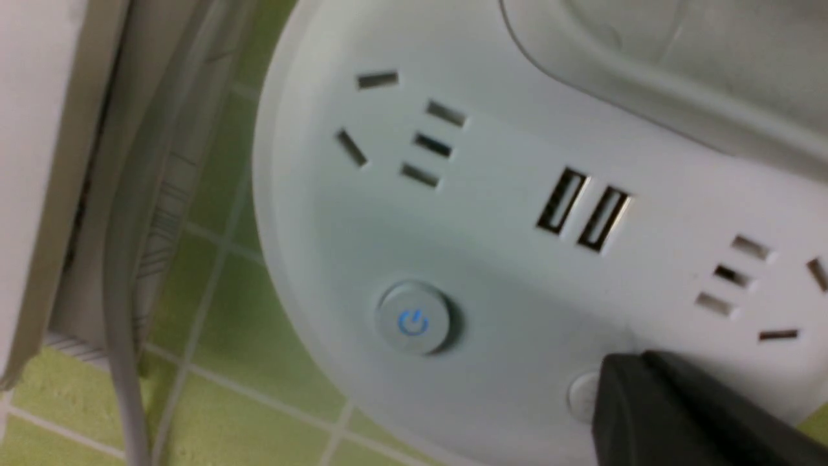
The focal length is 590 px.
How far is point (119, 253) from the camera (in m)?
0.148
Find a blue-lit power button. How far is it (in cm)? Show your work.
Location: (412, 312)
Endpoints: (378, 309), (449, 326)
Apparent size = sqrt((449 - 378)^2 + (326 - 309)^2) = 73 px
Real size ≈ 1.5 cm
Depth = focal length * real size / apparent size = 590 * 1.5 / 73 = 12.1 cm
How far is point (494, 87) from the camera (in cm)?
10.7
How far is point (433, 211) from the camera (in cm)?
11.5
